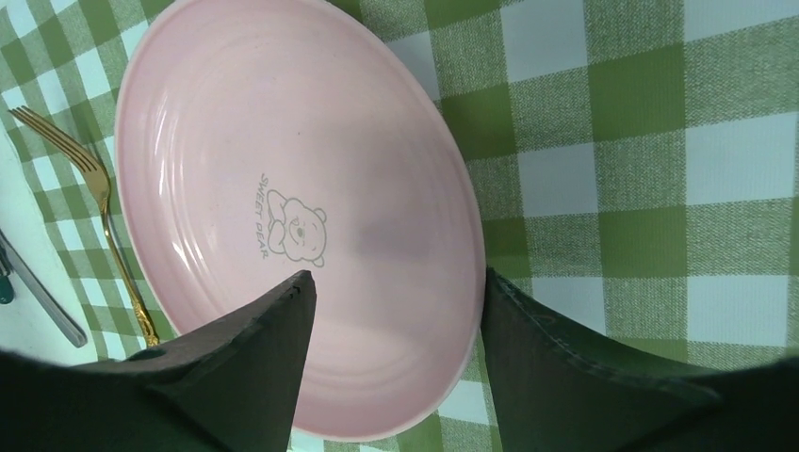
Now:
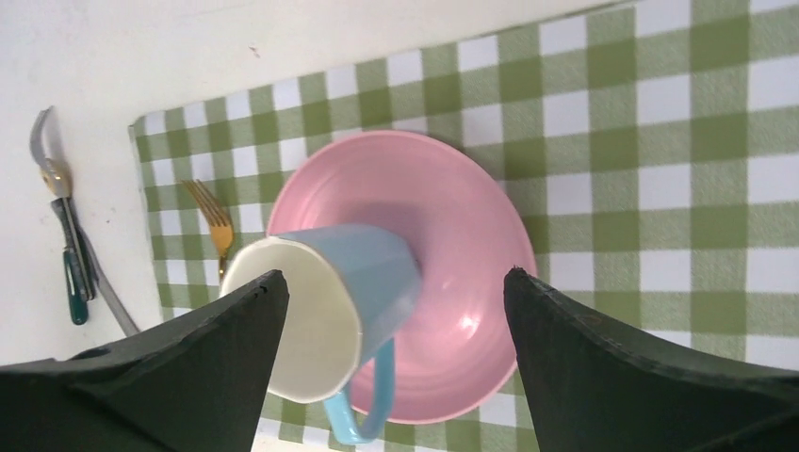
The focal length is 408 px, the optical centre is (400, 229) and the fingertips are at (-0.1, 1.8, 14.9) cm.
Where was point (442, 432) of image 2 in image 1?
[394, 445]
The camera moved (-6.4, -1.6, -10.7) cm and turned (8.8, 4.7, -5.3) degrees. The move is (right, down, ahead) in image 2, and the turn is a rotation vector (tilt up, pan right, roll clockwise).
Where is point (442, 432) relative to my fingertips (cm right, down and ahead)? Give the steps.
Match in image 1: (394, 445)
Lens distortion: small
With the camera's turn undone = (394, 445) rotated by (-8.8, -4.7, 5.3) degrees = (333, 532)
Disparity in x = 333 - 442 = -109 px
Pixels from centre = 333 - 400 = -67 px
Depth = (focal length * move right - pixels from centre * move ahead) / disparity = (408 * (-6.4) - (-67) * (-10.7)) / (-109) = (-2611.2 - 716.9) / (-109) = -3328.1 / (-109) = 30.5 cm
Right of the camera: about 3.2 cm
Down from the camera: about 15.3 cm
Offset = (right, down, depth) - fingertips = (3.2, 15.3, 30.5) - (-0.1, 1.8, 14.9) = (3.3, 13.5, 15.6) cm
Would closing now pinch that exact spot? no
